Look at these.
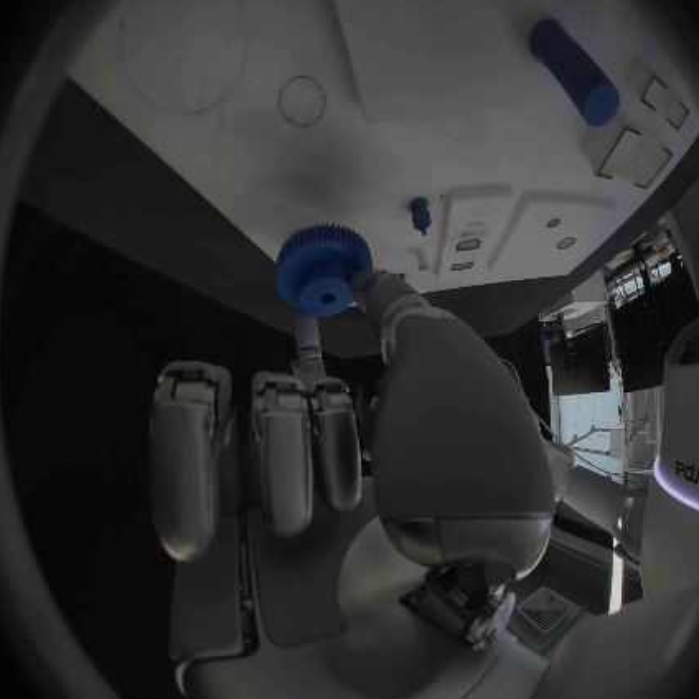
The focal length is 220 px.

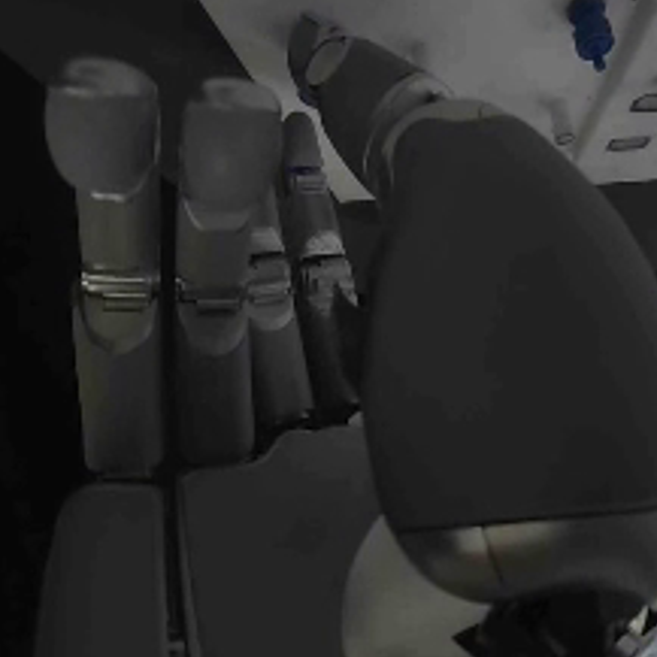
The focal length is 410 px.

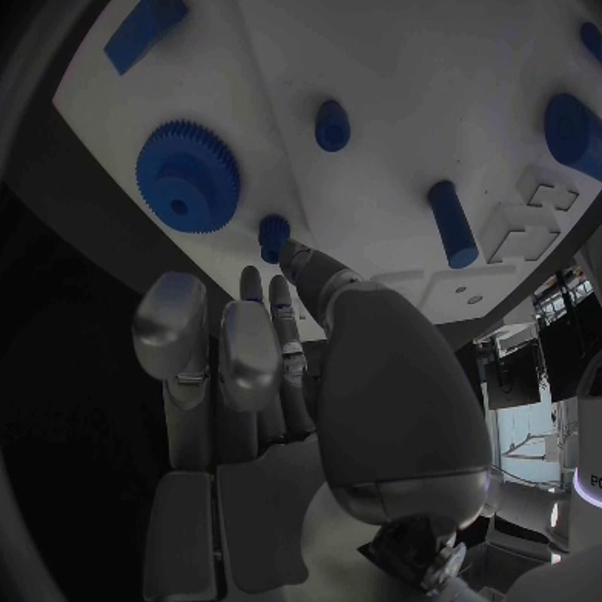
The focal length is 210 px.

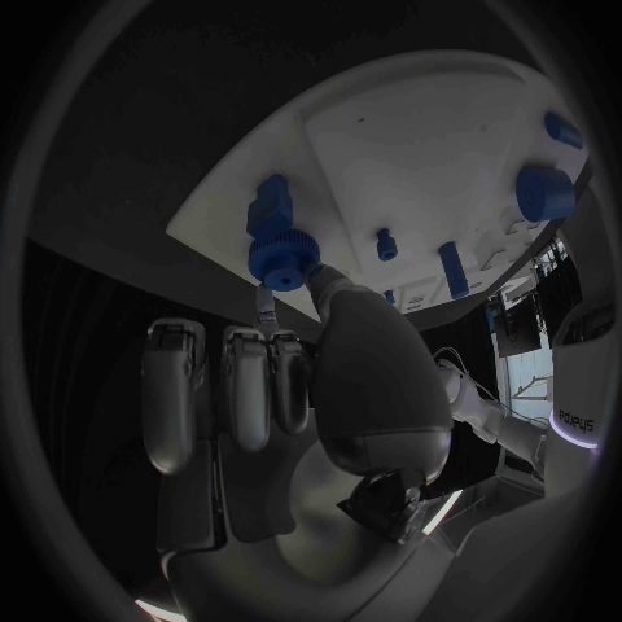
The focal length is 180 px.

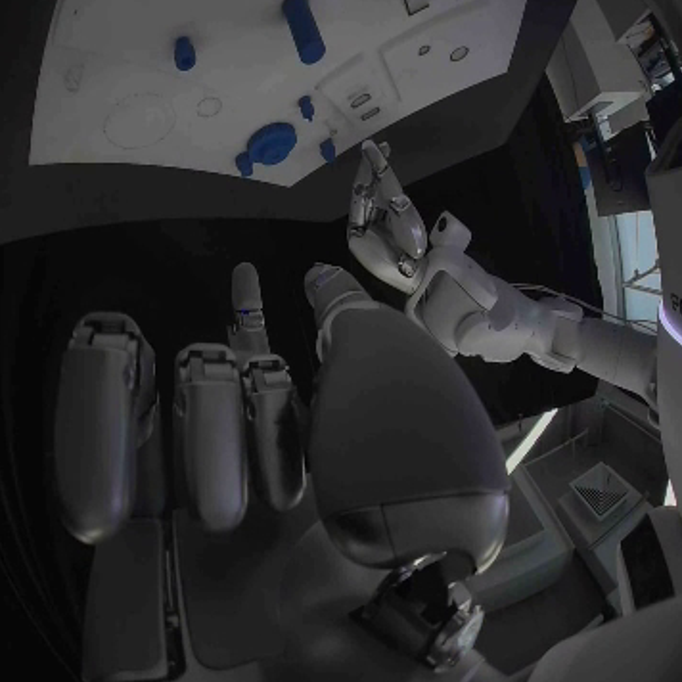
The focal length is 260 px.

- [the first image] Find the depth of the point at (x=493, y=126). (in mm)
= 83
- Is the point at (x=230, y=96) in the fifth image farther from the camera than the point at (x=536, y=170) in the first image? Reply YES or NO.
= YES
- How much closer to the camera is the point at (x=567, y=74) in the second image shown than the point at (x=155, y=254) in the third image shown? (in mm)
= 34
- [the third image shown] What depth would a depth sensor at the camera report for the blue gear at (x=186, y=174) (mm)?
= 88
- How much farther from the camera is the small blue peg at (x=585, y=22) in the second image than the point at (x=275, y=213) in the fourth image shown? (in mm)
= 26
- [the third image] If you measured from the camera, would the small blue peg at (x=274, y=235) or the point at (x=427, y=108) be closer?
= point at (x=427, y=108)
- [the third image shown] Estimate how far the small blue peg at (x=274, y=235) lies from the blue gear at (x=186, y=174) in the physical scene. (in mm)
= 62
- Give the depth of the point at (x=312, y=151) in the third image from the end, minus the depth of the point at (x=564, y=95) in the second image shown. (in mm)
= -63
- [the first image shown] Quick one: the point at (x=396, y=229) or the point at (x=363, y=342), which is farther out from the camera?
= point at (x=363, y=342)
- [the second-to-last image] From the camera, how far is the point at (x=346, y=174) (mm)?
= 71
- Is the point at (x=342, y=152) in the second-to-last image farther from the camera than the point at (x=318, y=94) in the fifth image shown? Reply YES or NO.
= NO
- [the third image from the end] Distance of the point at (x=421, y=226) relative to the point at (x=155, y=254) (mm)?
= 224
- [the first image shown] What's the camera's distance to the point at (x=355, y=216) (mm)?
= 160
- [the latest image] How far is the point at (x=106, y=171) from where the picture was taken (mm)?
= 162
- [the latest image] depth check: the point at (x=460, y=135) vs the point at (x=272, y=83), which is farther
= point at (x=460, y=135)
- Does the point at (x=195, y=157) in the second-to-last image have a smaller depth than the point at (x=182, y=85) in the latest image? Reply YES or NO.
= YES
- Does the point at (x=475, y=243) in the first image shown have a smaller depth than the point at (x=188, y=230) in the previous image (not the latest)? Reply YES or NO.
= NO
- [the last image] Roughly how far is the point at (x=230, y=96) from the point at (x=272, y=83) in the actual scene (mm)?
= 40
